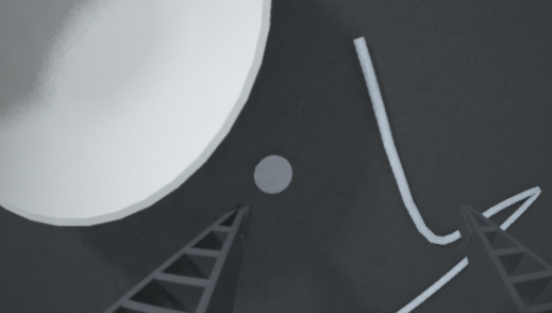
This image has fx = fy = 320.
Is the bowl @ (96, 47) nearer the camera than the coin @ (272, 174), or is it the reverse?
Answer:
The bowl.
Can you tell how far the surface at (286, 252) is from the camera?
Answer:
Roughly 171 millimeters.
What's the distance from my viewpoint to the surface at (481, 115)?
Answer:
Roughly 187 millimeters.
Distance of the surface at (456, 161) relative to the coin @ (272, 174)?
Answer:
Roughly 128 millimeters.
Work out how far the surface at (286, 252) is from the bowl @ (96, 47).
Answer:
Roughly 142 millimeters.
